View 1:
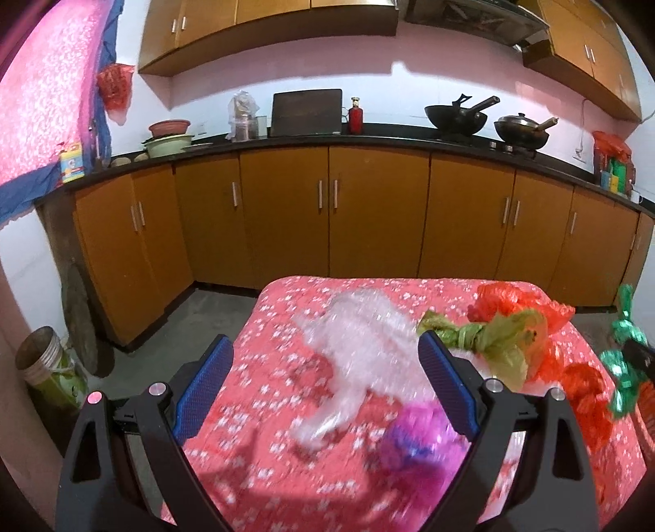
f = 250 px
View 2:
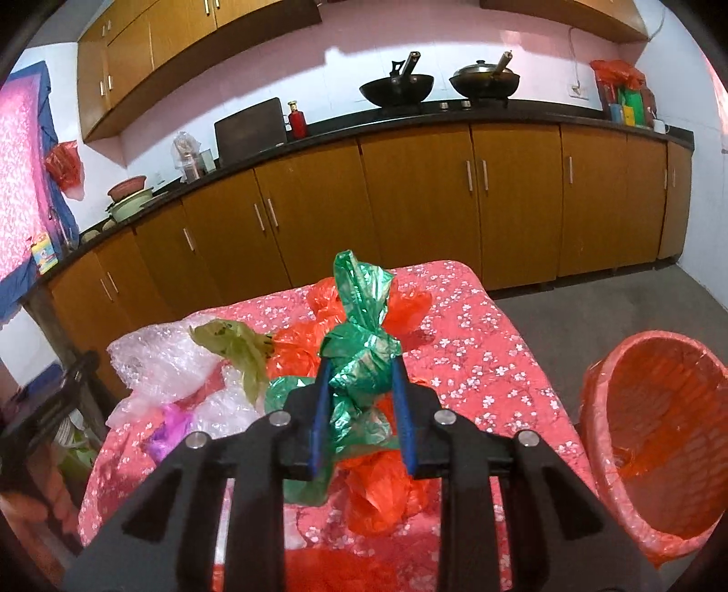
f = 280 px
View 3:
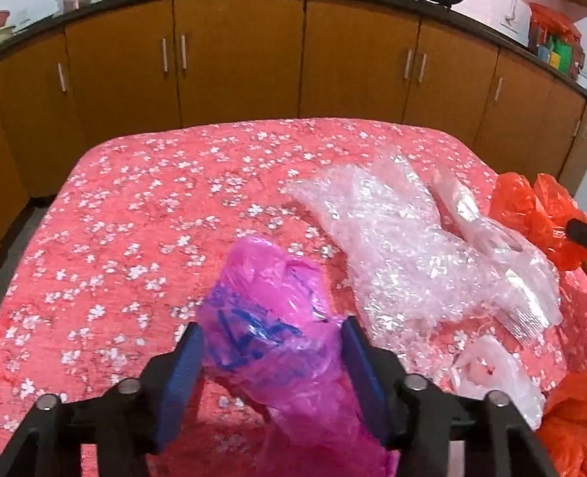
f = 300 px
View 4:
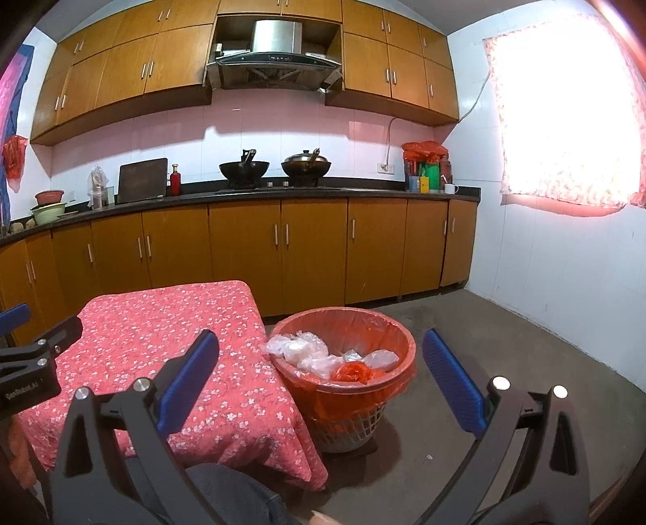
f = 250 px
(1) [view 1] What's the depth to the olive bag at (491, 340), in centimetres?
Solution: 18.4
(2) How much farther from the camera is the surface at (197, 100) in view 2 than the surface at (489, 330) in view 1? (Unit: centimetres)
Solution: 96.7
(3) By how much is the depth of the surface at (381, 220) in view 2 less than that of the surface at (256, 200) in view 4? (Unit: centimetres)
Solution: 25.8
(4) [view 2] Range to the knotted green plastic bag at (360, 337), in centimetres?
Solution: 12.4
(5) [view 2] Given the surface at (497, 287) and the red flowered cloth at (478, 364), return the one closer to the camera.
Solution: red flowered cloth at (478, 364)
